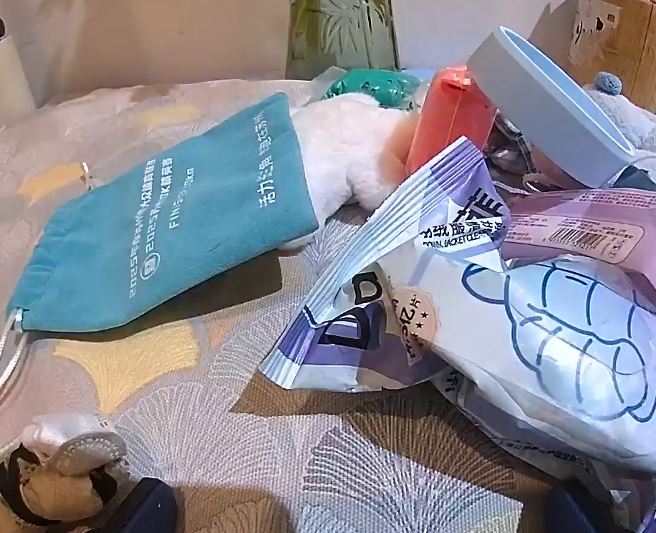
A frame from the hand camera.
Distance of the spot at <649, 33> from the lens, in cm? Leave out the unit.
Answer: 24.4
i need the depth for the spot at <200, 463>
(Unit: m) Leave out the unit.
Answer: 0.109
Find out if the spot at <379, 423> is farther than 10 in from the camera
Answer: no
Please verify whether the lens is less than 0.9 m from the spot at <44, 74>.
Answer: yes
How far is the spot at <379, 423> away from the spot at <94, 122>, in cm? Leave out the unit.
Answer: 33.0
